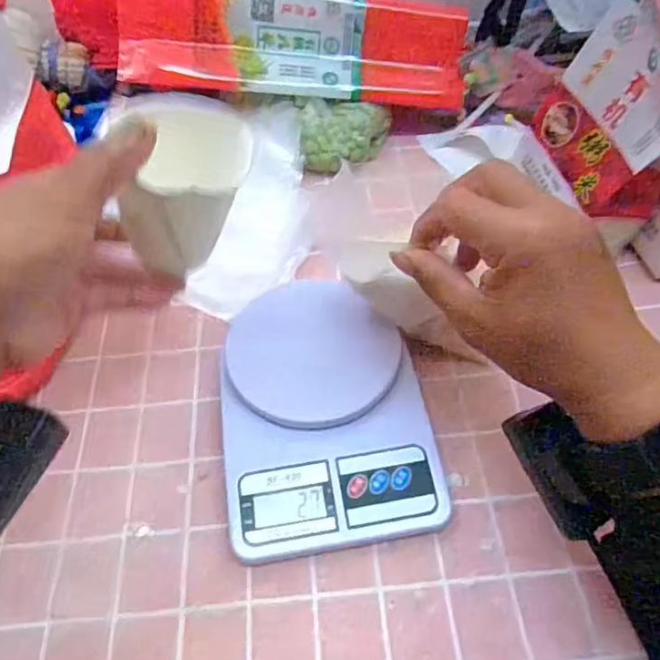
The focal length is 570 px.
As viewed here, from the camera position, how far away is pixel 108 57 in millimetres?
539

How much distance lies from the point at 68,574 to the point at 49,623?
2.8 centimetres

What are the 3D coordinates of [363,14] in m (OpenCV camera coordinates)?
(0.032, -0.304, 0.549)

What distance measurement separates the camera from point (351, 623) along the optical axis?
332 mm

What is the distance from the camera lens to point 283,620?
335mm

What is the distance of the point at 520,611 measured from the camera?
33.2cm

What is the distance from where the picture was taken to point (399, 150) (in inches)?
23.06

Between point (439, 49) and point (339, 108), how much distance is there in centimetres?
11.4

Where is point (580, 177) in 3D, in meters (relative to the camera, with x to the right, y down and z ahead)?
(0.203, -0.124, 0.461)

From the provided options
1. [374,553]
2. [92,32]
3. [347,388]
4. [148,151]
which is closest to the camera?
[148,151]

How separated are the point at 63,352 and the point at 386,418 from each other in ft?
0.839

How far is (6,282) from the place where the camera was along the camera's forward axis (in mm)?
252

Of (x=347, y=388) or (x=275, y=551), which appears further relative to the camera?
(x=347, y=388)

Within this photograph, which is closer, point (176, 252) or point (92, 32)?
point (176, 252)

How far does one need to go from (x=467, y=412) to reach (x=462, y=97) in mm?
340

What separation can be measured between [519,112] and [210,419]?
0.432 meters

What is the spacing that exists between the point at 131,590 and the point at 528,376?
26.4 centimetres

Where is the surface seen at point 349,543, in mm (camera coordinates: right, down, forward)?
(12, 131, 348)

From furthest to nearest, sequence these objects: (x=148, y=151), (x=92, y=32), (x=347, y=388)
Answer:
(x=92, y=32) > (x=347, y=388) > (x=148, y=151)

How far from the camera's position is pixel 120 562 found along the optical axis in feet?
1.163

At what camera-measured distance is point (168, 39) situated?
54.1 centimetres

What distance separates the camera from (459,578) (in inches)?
13.54

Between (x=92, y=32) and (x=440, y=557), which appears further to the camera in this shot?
(x=92, y=32)
